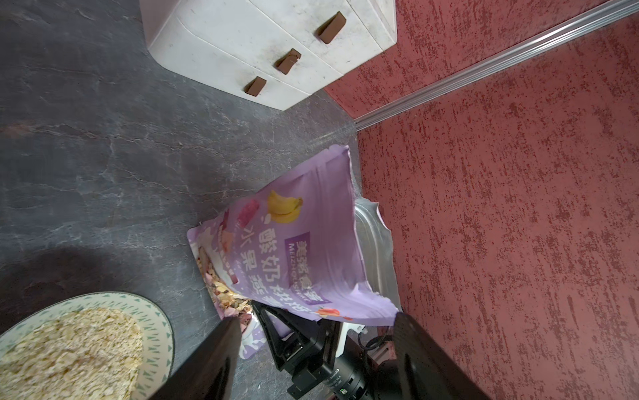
The depth of pixel (567, 84) exceeds that of pixel (256, 294) by three hundred seventy-one millimetres.
Looking at pixel (190, 364) and pixel (105, 309), the camera sits closer to pixel (190, 364).
In camera coordinates, pixel (303, 249) has a depth of one hundred forty-seven millimetres.
Of pixel (303, 93) and pixel (218, 190), the lower depth value goes to pixel (218, 190).
The segment joining pixel (256, 294) and pixel (190, 364) has a length of one hundred twenty-three millimetres.
